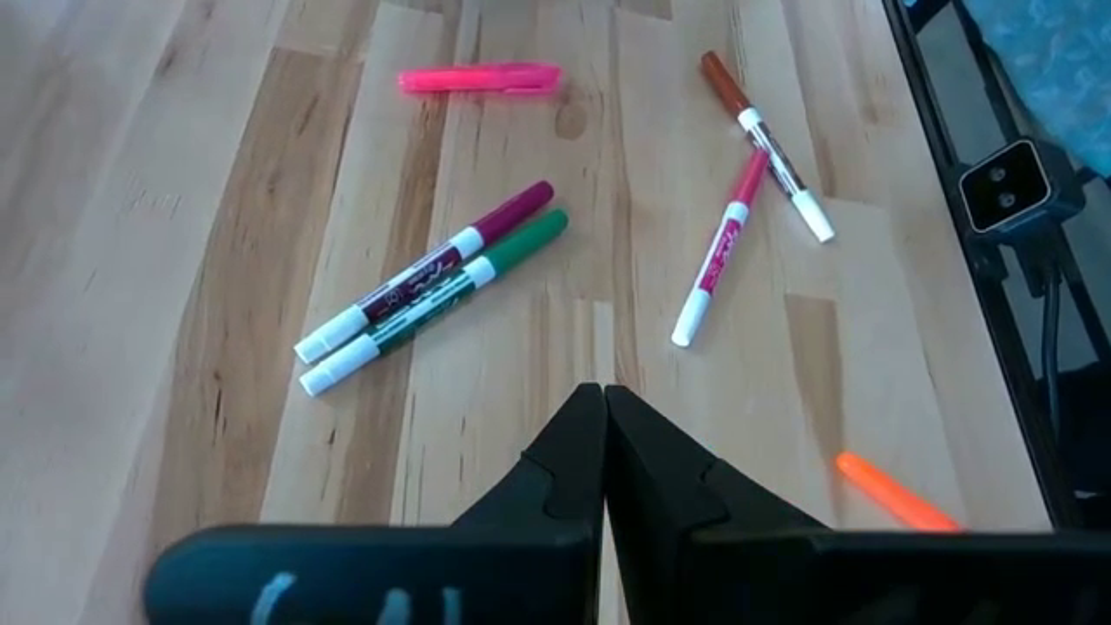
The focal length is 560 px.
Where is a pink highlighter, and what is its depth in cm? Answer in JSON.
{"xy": [526, 78], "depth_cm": 29.9}
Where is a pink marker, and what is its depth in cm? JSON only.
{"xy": [735, 217], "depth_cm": 29.2}
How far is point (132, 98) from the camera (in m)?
0.247
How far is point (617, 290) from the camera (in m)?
0.268
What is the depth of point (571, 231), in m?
0.276
